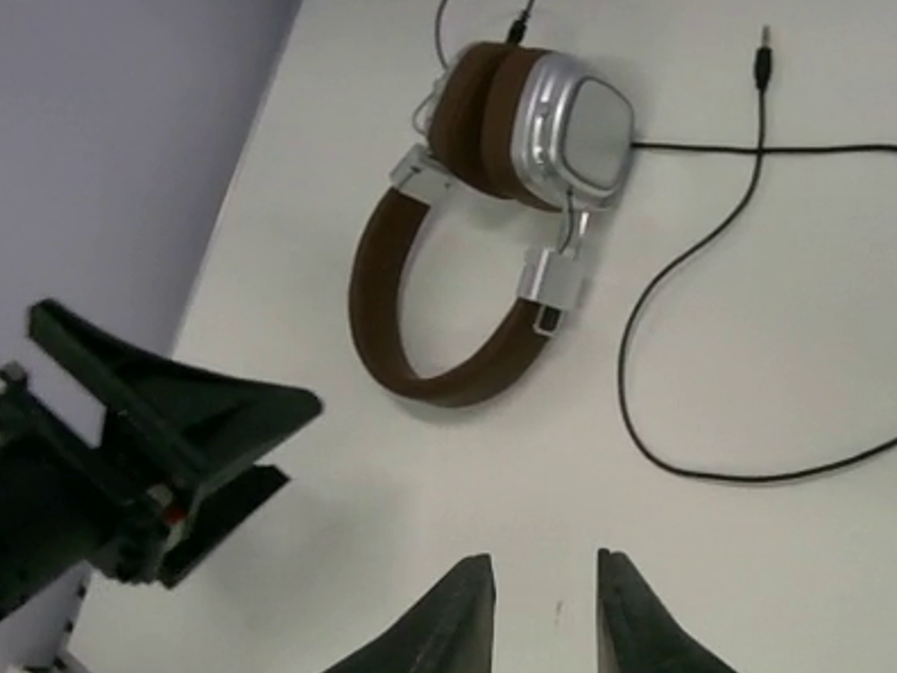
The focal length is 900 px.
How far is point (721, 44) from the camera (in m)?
0.441
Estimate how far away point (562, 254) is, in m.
0.435
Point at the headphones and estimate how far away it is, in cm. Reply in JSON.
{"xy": [533, 128], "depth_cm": 41.0}
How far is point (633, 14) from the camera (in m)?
0.481
